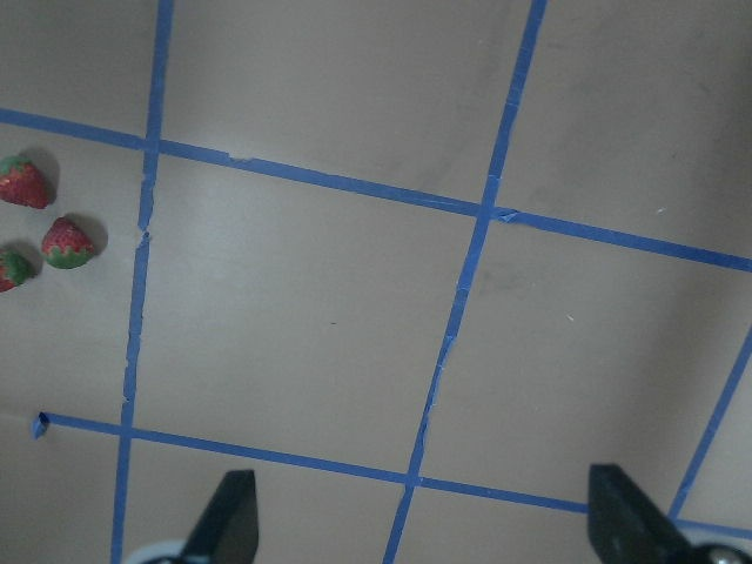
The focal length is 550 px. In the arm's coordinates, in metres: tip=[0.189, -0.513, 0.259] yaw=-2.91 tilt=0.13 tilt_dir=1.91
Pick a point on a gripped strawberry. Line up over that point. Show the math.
Gripped strawberry: pixel (21, 182)
Spot straight below the gripper: (391, 280)
Gap right in the image ≈ -0.247 m
Gap up in the image ≈ 0.082 m
Image right, in the arm's axes = (cos(yaw), sin(yaw)) = (cos(-2.91), sin(-2.91)) = (-0.973, -0.230)
Image up, in the arm's axes = (-sin(yaw), cos(yaw)) = (0.230, -0.973)
Move = gap right · image right + gap up · image up = -0.247 · (-0.973, -0.230) + 0.082 · (0.230, -0.973) = (0.259, -0.023) m
New position = tip + move = (0.189, -0.513) + (0.259, -0.023) = (0.448, -0.536) m
Distance to move = √(0.259² + (-0.023)²) = 0.260 m
Lined up before the move (within 0.02 m)? 0.260 ≥ 0.02, so no
